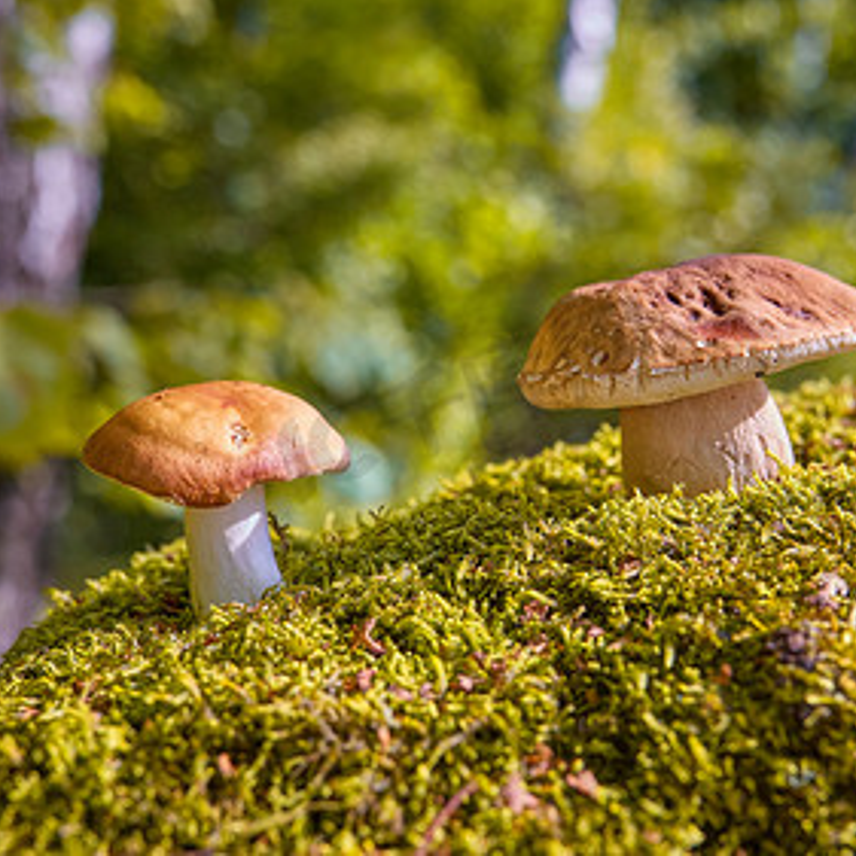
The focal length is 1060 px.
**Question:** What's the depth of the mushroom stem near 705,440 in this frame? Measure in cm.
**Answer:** I'd say 29.3 cm.

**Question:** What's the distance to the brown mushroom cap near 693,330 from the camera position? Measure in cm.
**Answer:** 26.8 cm or so.

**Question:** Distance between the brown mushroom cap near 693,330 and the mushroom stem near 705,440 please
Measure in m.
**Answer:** I'd say 0.039 m.

